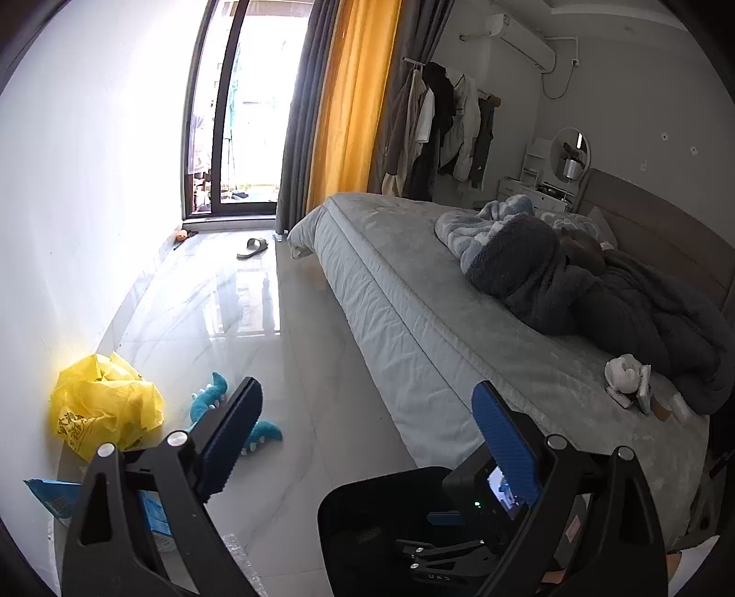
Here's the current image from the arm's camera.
Can you estimate how far point (237, 495) is from point (221, 315) (cm)? Number only.
72.4

Distance of point (513, 374) from camera < 71 centimeters? Yes or no?
yes

I'm trying to figure out how much farther back point (221, 315) is than point (516, 488). Any idea (cm)? Number only.
95.3

What's the distance to point (439, 375) from the camera position (cm)? Number only.
41.1

